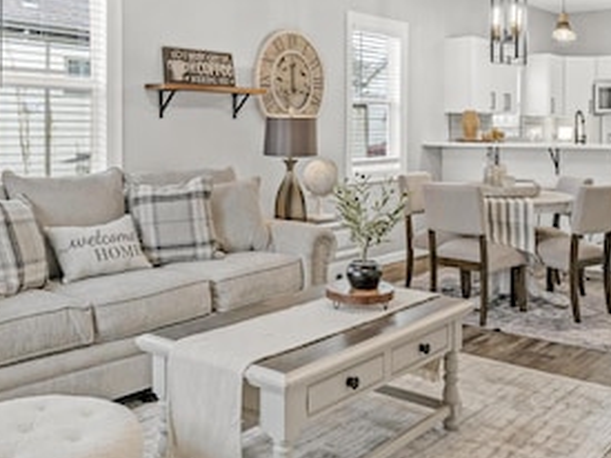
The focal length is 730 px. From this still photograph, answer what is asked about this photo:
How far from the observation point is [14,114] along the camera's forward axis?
383 centimetres

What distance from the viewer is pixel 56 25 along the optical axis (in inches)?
155

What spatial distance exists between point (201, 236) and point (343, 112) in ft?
7.86

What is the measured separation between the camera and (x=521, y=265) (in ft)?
15.8

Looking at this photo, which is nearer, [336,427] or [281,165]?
[336,427]

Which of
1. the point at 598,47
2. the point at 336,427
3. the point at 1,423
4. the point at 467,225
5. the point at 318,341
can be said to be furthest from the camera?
the point at 598,47

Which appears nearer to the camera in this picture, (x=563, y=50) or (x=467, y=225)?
(x=467, y=225)

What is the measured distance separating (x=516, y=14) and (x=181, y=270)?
306 centimetres

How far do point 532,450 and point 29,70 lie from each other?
10.0 ft

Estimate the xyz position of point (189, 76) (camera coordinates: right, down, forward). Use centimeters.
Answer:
(-74, -97, 452)

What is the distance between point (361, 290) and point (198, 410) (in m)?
0.80

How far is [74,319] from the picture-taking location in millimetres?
3030

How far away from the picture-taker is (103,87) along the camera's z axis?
13.7 feet

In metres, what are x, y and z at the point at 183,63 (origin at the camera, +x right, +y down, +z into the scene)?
(-0.77, -1.05, 4.48)

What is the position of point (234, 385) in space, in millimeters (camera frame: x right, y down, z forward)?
(-221, 473, 2326)

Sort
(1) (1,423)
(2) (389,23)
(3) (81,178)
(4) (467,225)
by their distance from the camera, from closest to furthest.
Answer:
1. (1) (1,423)
2. (3) (81,178)
3. (4) (467,225)
4. (2) (389,23)

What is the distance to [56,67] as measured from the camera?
397cm

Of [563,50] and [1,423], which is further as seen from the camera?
[563,50]

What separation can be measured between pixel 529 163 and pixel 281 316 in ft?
14.7

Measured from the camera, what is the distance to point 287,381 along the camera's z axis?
2.21 metres

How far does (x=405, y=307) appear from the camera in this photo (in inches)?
117

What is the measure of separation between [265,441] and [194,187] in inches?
61.0

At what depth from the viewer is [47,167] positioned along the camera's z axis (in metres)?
4.02
